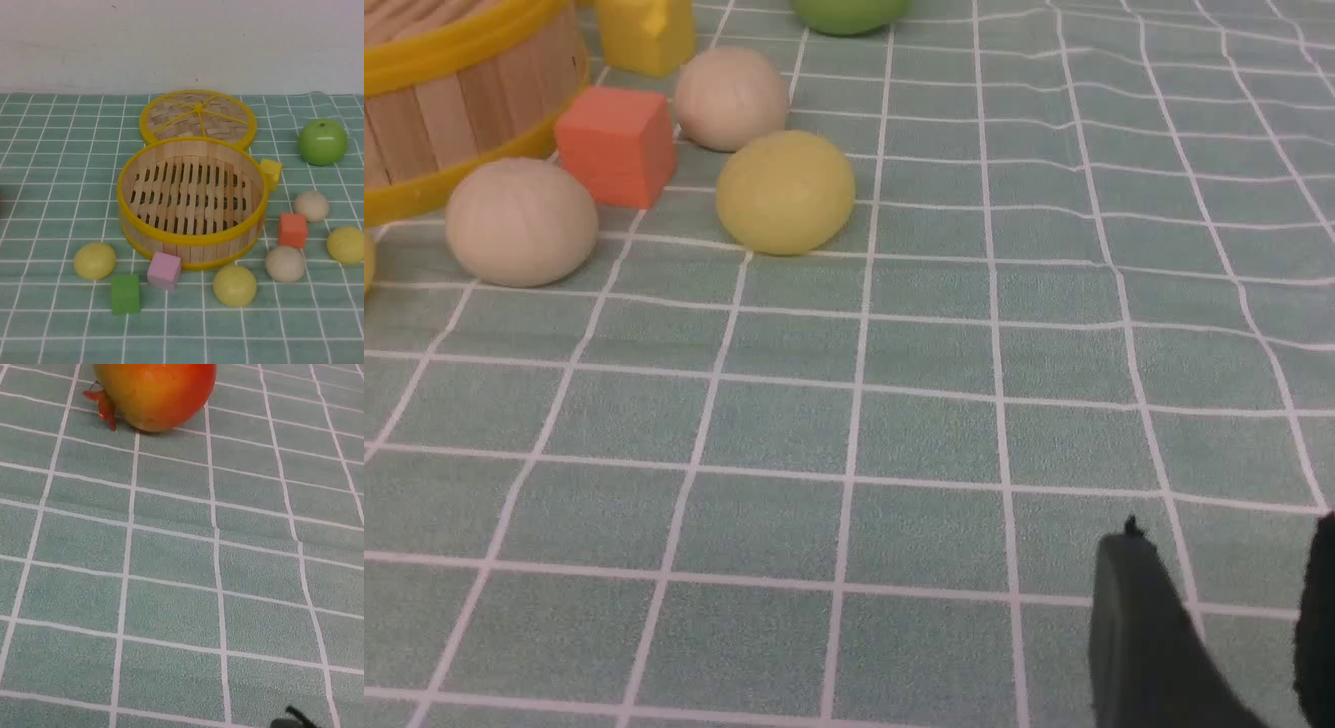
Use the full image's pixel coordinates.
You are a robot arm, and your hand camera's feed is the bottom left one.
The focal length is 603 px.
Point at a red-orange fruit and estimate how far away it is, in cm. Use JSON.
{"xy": [156, 394], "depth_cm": 34.9}
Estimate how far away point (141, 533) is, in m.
0.315
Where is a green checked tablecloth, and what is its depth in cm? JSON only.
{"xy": [29, 631], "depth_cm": 25.4}
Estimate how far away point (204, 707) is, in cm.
24.5
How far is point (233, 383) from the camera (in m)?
0.459
